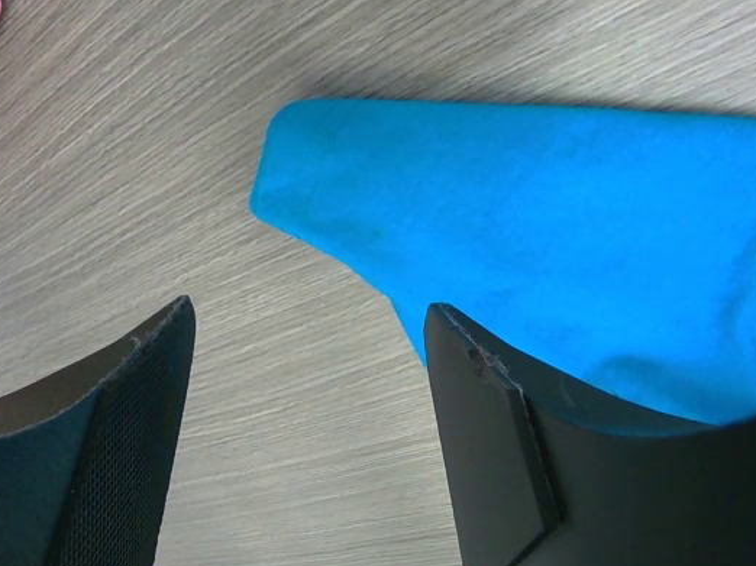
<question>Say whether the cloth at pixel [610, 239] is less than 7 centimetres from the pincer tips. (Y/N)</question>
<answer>N</answer>
